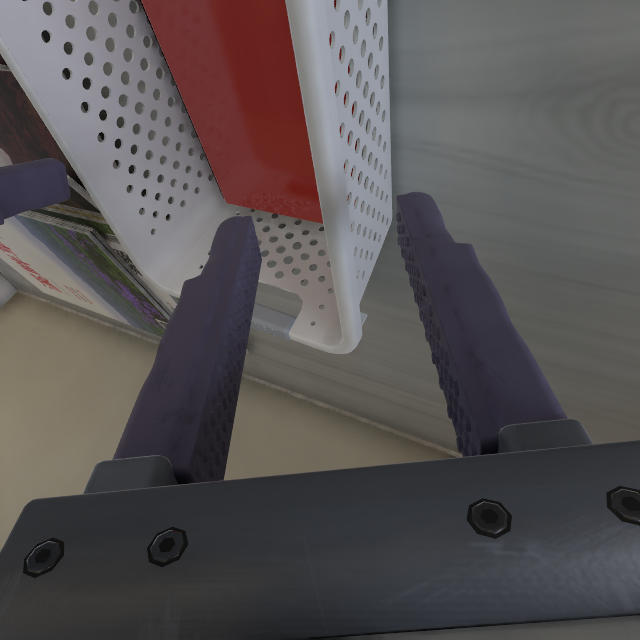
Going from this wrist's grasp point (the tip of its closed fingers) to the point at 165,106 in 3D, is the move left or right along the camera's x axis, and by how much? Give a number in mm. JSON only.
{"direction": "left", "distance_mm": 92}

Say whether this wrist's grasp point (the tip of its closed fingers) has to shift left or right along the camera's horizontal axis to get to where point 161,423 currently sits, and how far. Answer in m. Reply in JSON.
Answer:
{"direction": "left", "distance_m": 0.030}

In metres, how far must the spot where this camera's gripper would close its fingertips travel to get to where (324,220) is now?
0.039

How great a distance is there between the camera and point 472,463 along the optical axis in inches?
2.44

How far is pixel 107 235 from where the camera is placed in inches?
16.47

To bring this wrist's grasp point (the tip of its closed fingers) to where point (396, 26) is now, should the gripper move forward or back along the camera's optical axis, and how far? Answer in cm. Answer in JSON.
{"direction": "forward", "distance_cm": 5.7}

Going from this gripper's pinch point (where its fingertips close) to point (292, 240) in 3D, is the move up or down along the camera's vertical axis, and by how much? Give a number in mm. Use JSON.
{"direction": "up", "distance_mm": 23}

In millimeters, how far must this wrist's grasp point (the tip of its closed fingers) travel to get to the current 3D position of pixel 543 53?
123

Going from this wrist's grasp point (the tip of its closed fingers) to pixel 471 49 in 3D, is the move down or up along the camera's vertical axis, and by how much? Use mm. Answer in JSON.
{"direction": "up", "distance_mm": 85}

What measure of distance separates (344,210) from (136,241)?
0.551 feet

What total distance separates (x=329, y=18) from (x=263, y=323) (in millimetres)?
176

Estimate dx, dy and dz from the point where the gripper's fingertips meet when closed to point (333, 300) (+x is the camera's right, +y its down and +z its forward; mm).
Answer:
(6, 18, 139)

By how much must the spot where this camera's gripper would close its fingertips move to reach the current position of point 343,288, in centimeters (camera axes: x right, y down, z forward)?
(0.9, 1.5, 6.9)

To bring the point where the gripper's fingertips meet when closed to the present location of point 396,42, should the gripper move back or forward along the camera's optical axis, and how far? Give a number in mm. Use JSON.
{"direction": "forward", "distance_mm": 62}

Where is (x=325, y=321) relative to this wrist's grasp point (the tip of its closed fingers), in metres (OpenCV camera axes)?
(0.001, 0.031, 0.132)

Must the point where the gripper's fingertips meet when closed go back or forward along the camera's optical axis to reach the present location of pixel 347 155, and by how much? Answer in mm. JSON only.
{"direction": "forward", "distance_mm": 45}

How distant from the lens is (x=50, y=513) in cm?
6.5

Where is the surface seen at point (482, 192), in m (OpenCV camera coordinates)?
(0.087, -0.068, 0.269)

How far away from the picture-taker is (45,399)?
0.716 m

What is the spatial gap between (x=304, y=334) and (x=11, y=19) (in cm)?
19.9
